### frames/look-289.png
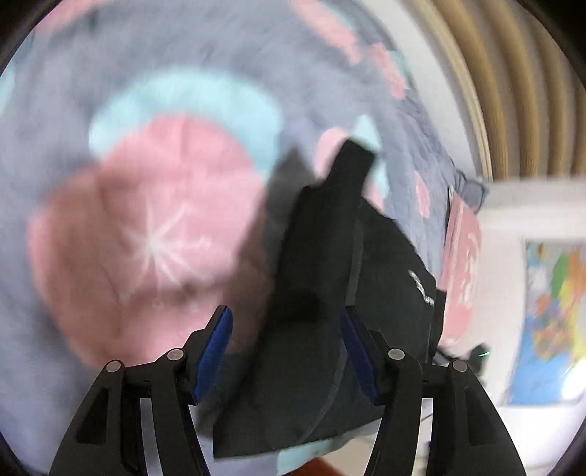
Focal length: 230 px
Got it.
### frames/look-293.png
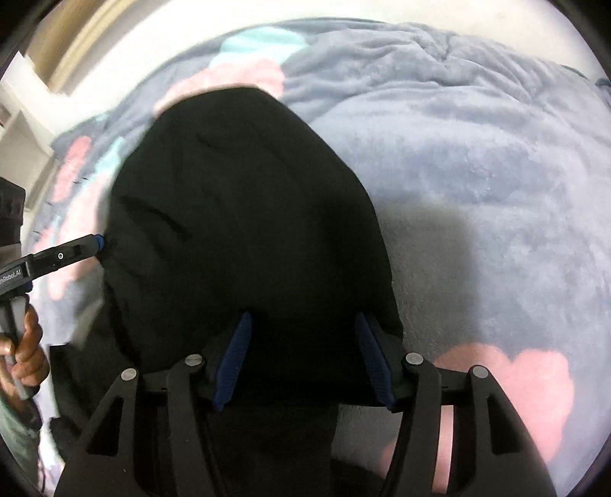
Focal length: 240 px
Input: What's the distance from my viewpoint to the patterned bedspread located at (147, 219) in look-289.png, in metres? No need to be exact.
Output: 0.13
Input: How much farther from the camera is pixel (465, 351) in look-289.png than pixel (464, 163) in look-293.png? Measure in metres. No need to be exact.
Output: 0.50
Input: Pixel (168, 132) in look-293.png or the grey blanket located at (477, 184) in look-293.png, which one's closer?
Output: grey blanket located at (477, 184) in look-293.png
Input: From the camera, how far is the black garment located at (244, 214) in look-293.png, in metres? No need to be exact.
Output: 0.13
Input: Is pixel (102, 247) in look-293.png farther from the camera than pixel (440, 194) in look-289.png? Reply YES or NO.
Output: NO
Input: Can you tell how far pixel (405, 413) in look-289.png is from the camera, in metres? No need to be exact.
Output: 0.04
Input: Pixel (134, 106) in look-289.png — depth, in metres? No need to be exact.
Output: 0.12
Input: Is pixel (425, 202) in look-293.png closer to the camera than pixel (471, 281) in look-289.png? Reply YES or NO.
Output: YES
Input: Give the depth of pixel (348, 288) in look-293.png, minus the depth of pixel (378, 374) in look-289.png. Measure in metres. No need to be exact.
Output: 0.06
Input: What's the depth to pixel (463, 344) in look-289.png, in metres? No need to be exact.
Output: 0.64
